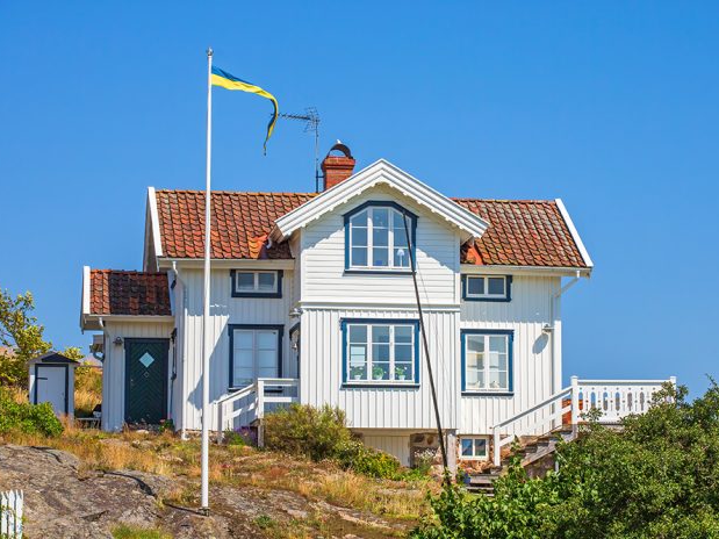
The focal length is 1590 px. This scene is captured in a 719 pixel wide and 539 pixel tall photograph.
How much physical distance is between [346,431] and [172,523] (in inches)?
335

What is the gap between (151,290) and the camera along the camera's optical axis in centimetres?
4394

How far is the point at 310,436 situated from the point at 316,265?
459cm

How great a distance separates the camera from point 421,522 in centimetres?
2816

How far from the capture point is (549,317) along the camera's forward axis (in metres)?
42.4

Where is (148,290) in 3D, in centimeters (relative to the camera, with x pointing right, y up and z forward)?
(-584, -59, 4394)

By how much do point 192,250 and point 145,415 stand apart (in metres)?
5.36

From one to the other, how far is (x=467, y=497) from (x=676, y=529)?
12859 mm

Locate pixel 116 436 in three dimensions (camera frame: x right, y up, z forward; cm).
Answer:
(-600, -412, 3931)

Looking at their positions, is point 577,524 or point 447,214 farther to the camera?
point 447,214

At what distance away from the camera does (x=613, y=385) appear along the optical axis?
39.8 metres

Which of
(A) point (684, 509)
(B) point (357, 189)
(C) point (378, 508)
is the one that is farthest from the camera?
(B) point (357, 189)

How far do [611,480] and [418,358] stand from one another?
17.2 metres

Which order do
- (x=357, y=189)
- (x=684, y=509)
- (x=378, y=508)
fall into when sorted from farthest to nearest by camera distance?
(x=357, y=189) > (x=378, y=508) > (x=684, y=509)

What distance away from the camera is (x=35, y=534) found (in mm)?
29170

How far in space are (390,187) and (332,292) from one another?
3022 millimetres

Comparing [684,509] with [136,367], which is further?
[136,367]

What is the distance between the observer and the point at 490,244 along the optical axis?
42.6 meters

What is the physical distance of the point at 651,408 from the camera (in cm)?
2591

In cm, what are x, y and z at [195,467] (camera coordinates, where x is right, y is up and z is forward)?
(-369, -446, 3584)

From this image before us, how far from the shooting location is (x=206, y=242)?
1326 inches

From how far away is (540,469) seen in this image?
1566 inches

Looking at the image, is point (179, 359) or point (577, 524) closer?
point (577, 524)
